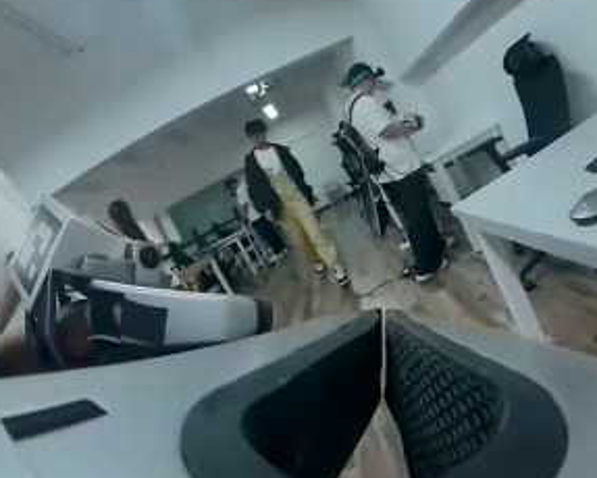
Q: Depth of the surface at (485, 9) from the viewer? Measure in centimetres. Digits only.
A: 122.1
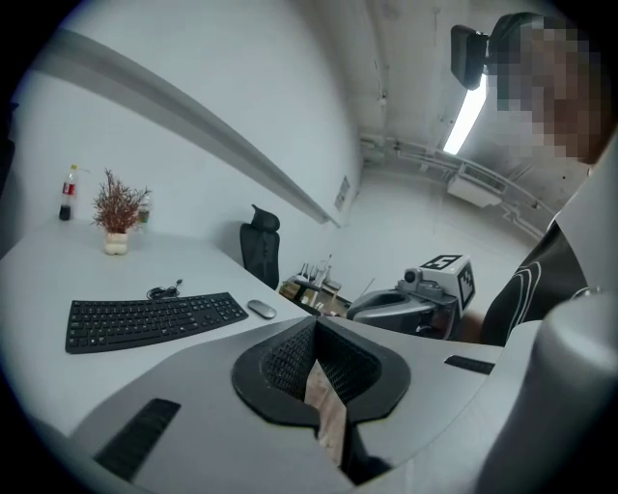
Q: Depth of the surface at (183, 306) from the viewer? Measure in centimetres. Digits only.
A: 28.4
